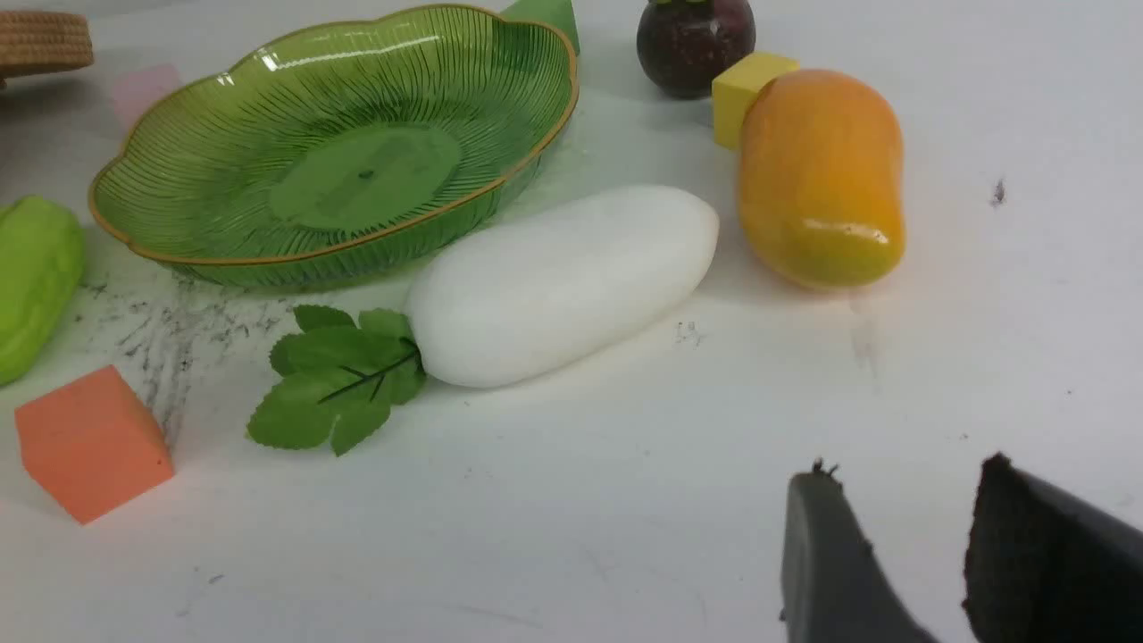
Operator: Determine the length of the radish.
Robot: Around 4.7 inches, longest side.
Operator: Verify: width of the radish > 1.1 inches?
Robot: Yes.
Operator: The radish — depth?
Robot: 11.1 inches.
